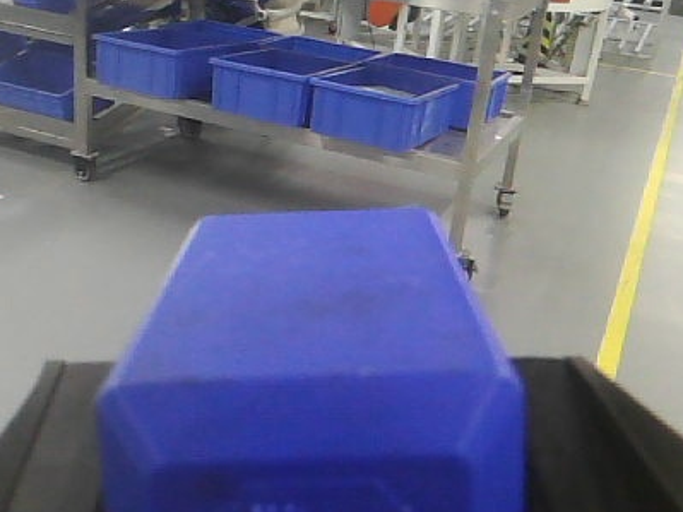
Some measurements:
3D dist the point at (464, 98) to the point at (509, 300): 0.7 meters
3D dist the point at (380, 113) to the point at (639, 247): 1.1 meters
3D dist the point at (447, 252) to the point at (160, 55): 2.8 meters
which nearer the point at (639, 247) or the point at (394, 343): the point at (394, 343)
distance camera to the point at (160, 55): 2.8 meters
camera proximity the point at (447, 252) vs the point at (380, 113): the point at (447, 252)
